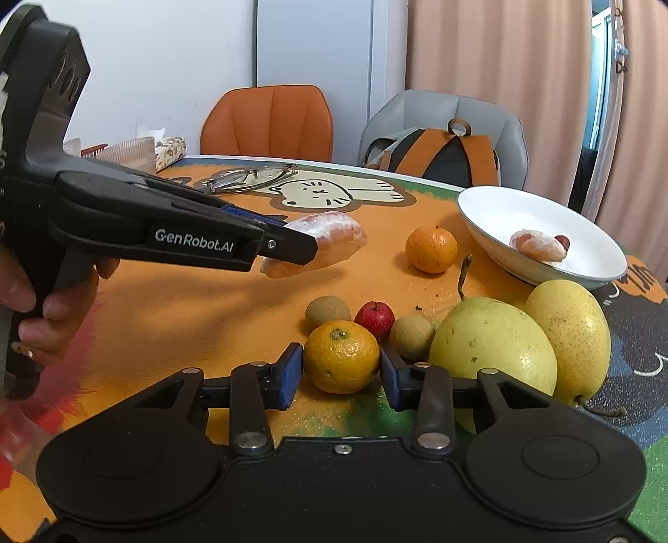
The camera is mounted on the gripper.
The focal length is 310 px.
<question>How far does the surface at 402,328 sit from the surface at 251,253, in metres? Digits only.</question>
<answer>0.093</answer>
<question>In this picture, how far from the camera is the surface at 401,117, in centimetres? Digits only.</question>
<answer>80.0</answer>
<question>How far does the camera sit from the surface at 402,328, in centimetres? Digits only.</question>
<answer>17.2</answer>
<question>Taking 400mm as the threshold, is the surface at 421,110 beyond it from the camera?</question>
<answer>Yes</answer>
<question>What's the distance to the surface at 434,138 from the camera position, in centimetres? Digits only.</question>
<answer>71.5</answer>
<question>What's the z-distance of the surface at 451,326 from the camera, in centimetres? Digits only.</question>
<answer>14.2</answer>
